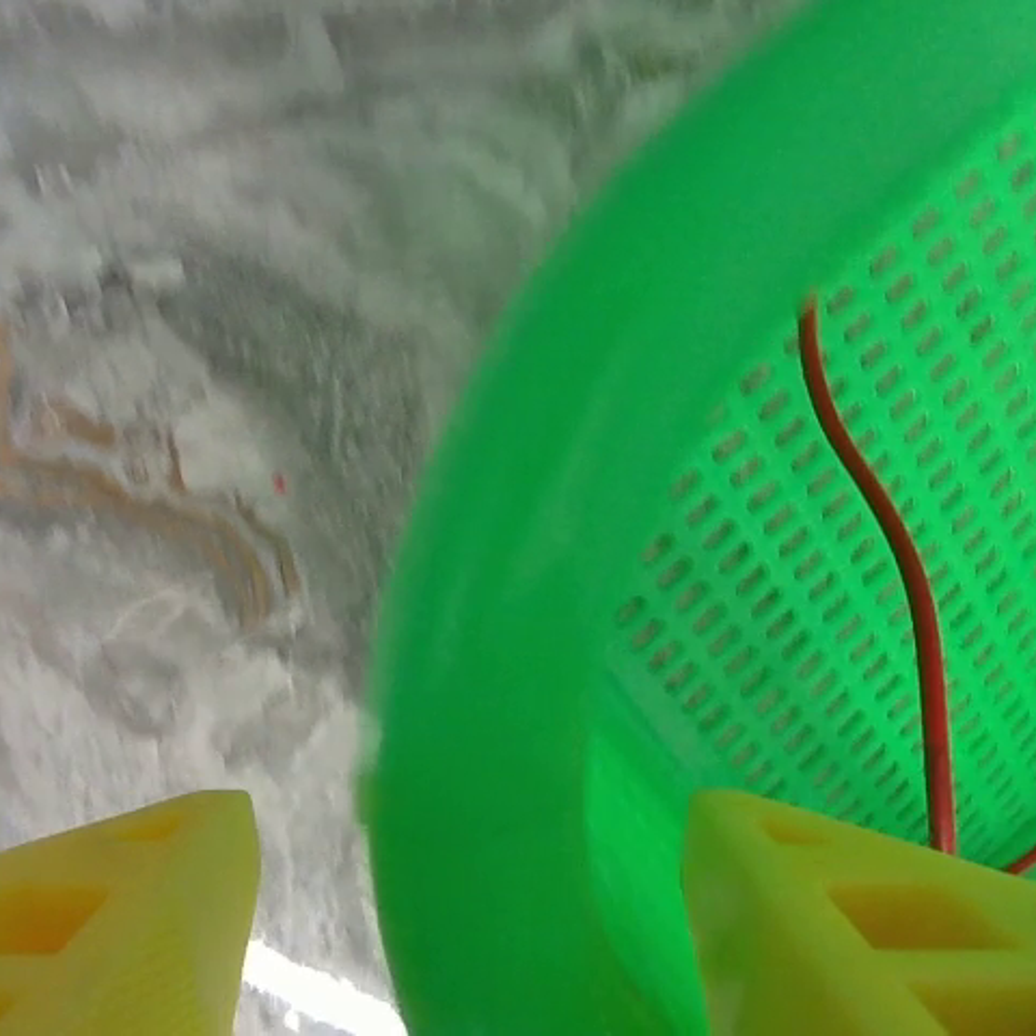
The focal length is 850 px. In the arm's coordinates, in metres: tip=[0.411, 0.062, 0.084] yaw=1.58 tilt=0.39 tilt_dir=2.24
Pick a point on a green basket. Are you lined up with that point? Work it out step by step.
Green basket: at (646, 605)
Spot straight below the gripper: (354, 638)
Offset right in the picture ≈ 0.056 m
Offset up in the picture ≈ 0.003 m
Picture right, in the arm's axes = (cos(yaw), sin(yaw)) = (cos(1.58), sin(1.58)) = (-0.009, 1.000)
Picture up, in the arm's axes = (-sin(yaw), cos(yaw)) = (-1.000, -0.009)
Move = offset right × picture right + offset up × picture up = 0.056 × (-0.009, 1.000) + 0.003 × (-1.000, -0.009) = (-0.004, 0.056) m
Target = tip + move = (0.411, 0.062) + (-0.004, 0.056) = (0.407, 0.118) m
Distance to move = √((-0.004)² + 0.056²) = 0.056 m
Lined up (within 0.02 m)? 0.056 ≥ 0.02, so no
